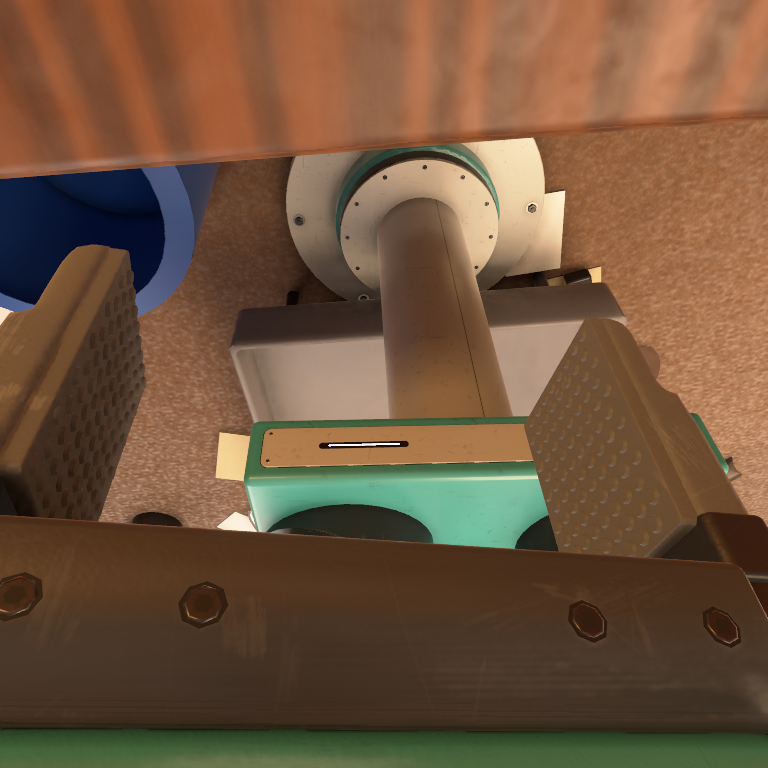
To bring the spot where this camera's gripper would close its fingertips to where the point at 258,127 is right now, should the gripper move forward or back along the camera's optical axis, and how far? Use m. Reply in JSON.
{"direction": "forward", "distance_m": 0.222}

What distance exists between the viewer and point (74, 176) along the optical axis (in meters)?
1.154

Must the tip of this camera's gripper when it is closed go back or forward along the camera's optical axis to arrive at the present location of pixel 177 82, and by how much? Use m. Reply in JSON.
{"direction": "forward", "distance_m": 0.202}

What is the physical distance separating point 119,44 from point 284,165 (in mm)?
888

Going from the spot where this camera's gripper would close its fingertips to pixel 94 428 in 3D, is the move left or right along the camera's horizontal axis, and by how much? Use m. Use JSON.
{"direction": "left", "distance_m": 0.044}

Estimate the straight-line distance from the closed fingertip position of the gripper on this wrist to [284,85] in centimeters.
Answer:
27.1

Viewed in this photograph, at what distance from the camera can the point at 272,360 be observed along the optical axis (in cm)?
128.2

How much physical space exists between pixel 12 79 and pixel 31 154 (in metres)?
0.044

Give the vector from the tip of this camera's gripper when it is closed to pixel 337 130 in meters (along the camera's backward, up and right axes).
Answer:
(-0.225, 0.150, -0.023)

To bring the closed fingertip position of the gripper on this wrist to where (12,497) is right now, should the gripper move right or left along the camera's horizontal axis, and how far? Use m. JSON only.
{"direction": "left", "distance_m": 0.044}

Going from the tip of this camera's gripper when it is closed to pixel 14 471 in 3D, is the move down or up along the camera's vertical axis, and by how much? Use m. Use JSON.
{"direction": "down", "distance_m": 0.019}

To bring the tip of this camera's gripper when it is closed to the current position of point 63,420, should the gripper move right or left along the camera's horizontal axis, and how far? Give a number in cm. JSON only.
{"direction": "left", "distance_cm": 4.1}

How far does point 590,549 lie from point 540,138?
1.193 metres

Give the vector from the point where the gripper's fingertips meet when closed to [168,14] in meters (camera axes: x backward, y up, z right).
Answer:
(-0.178, 0.192, -0.110)

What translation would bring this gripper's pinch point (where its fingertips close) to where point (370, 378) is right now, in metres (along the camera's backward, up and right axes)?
(-1.205, 0.005, -0.026)

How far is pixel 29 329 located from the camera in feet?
0.292

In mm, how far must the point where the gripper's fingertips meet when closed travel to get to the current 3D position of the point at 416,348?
670

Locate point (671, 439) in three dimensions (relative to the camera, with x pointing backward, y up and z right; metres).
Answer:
(-0.101, -0.010, 0.051)

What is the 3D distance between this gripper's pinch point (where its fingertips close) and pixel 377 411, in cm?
129.1

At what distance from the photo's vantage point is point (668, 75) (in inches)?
13.47
